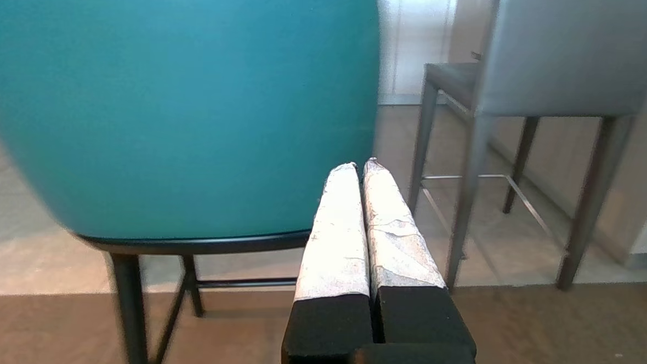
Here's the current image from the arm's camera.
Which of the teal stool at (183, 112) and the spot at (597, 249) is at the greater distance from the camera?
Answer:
The spot at (597, 249).
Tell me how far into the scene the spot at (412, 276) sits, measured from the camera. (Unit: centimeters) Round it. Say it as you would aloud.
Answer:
Eight centimetres.
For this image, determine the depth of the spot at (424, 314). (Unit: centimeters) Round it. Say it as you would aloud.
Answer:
Seven centimetres.
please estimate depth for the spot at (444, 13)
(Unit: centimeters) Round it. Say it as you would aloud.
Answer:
Two hundred thirty-one centimetres.
